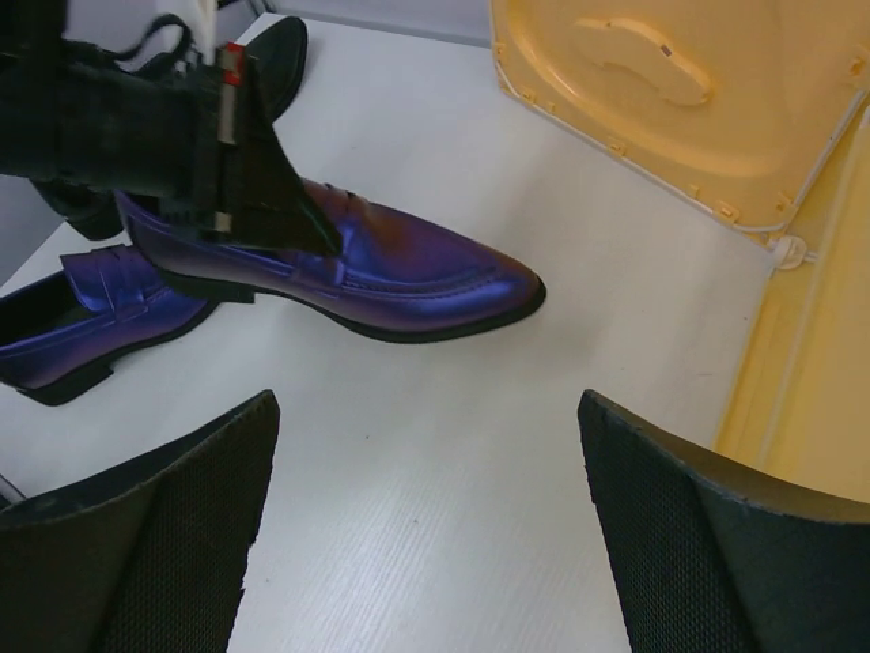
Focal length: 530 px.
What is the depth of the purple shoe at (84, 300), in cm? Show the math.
Real size ≈ 10.5 cm
Endpoints: (61, 261), (117, 357)
Size in pixels = √((117 - 61)² + (357 - 261)²) = 111 px
Distance = focal length · real size / size in pixels = 530 · 10.5 / 111 = 50.1 cm
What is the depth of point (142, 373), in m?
0.546
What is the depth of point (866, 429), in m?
0.232
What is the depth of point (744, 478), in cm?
8.4
